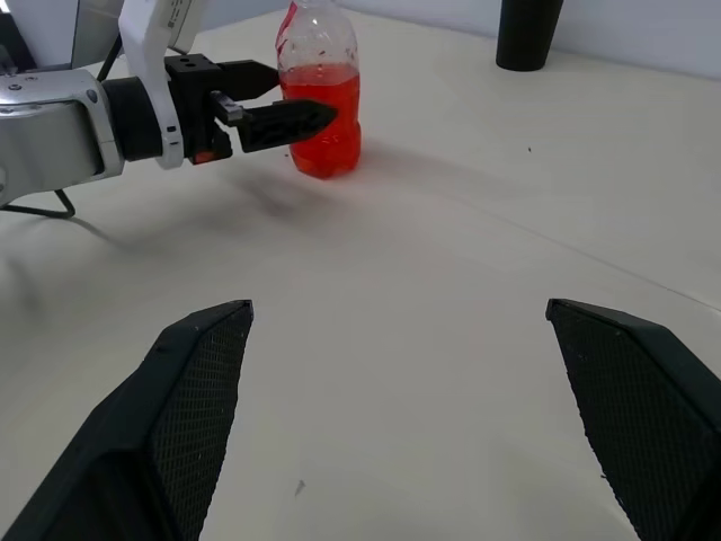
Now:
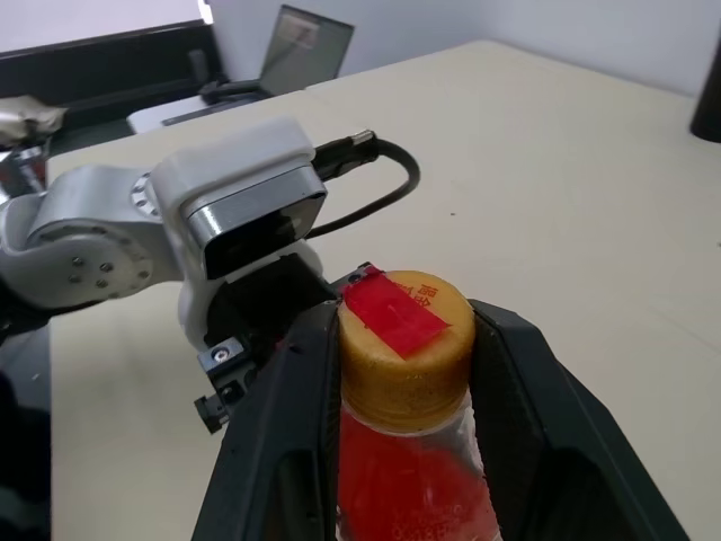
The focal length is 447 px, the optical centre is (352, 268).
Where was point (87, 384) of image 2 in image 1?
out of view
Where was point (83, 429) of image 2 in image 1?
out of view
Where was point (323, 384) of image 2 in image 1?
on the gripper
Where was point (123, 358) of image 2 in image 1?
out of view
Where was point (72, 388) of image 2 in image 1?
out of view
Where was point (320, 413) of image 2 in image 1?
on the gripper
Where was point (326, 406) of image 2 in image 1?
on the gripper
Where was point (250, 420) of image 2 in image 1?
on the gripper
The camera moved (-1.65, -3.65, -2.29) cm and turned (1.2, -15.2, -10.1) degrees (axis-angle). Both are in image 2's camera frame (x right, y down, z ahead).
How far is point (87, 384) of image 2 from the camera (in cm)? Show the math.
Same point in image 1: out of view, so can't triangulate
Depth by eye: about 31.3 cm
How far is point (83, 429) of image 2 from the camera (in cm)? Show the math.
Same point in image 1: out of view, so can't triangulate
Depth by eye: about 28.6 cm
